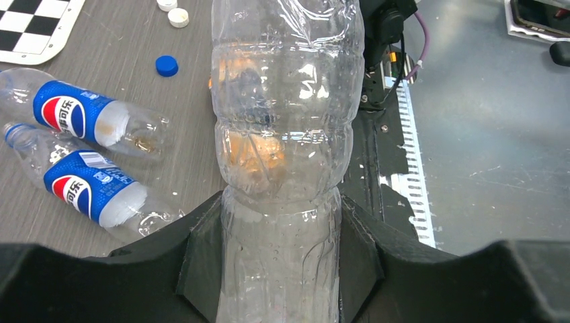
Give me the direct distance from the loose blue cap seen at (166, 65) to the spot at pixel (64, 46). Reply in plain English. Going straight from the loose blue cap seen at (166, 65) to the spot at pixel (64, 46) covers 152 mm.
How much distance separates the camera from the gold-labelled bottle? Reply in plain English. I can't answer that: there isn't a gold-labelled bottle in the photo.
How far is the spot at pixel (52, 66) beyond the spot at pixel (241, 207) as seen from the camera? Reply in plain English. Depth-wise, the spot at pixel (52, 66) exceeds the spot at pixel (241, 207) by 286 mm.
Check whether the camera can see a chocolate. No.
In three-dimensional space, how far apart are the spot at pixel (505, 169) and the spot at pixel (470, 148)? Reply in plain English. The distance separating the spot at pixel (505, 169) and the spot at pixel (470, 148) is roughly 59 mm.
